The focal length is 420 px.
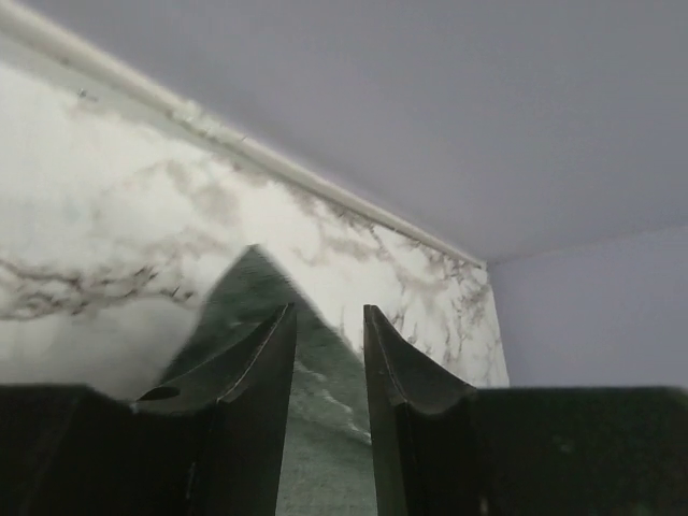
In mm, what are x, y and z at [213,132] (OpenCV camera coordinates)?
(-70, -68, 219)

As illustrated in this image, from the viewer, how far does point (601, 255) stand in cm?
60.1

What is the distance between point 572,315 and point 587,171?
12.69 inches

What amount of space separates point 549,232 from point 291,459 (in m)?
0.45

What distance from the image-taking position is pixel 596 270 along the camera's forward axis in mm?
603

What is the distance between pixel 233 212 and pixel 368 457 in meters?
0.18

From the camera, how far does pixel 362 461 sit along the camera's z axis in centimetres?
26.5

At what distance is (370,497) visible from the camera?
0.26 metres

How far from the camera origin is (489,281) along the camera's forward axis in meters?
0.63

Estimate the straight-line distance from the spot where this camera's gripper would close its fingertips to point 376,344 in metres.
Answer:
0.04

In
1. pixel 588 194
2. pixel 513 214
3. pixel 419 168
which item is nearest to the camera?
pixel 419 168

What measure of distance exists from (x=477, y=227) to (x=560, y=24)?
0.991 ft

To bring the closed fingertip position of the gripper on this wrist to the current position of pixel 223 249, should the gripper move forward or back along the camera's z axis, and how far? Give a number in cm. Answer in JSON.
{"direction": "forward", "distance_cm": 5.8}

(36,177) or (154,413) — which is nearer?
(154,413)

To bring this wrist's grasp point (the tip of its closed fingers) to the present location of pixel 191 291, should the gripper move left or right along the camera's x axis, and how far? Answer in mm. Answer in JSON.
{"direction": "left", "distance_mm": 63}

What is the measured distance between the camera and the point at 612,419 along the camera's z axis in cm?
3.2

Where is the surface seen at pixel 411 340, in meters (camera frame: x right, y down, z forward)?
(0.055, 0.066, 0.362)

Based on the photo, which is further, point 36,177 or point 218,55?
point 218,55

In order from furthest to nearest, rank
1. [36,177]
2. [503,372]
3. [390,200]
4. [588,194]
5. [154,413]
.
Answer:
1. [503,372]
2. [588,194]
3. [390,200]
4. [36,177]
5. [154,413]

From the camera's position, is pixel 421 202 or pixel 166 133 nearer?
pixel 166 133

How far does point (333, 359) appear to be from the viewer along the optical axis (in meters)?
0.26

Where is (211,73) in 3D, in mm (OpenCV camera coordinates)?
(-65, -91, 201)

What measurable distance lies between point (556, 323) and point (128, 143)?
0.62 m

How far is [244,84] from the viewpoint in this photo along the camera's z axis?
211mm

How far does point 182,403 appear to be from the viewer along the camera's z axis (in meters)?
0.07

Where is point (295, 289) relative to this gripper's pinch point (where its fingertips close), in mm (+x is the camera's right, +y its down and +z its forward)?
(-24, -3, 97)

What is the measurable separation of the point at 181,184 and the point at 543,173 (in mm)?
292
